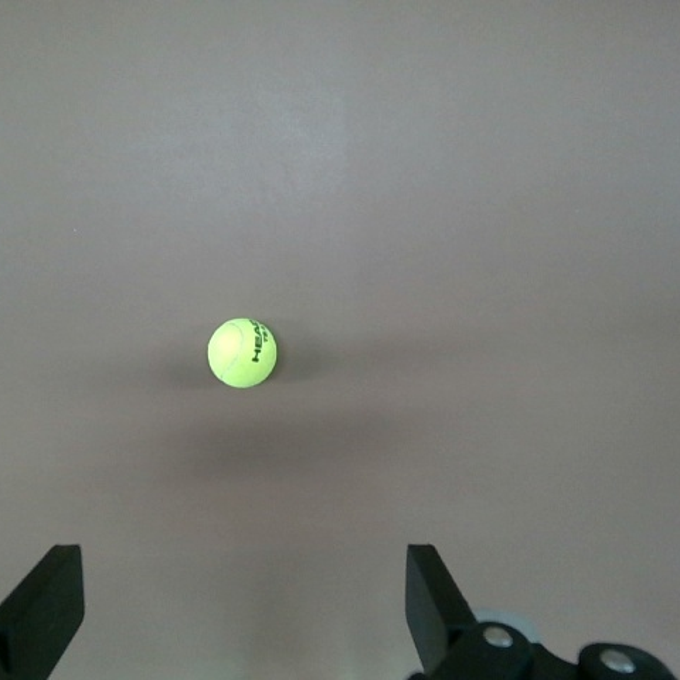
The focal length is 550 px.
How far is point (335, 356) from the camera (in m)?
0.559
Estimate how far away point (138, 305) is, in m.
0.552
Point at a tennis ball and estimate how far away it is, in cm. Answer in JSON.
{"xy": [242, 346], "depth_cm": 50.3}
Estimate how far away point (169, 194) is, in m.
0.530
